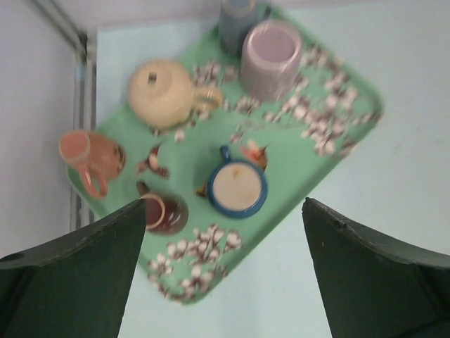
The breadth of the brown mug at (93,154) is about 3 inches.
Along the camera's viewing axis, the cream mug at (163,94) is 14 inches out.
The brown mug at (93,154) and the hummingbird at (150,163) sit about 4 inches from each other.
Between the brown mug at (93,154) and the hummingbird at (150,163), the one more in the foreground is the brown mug.
The photo places the green floral tray at a depth of 17 inches.
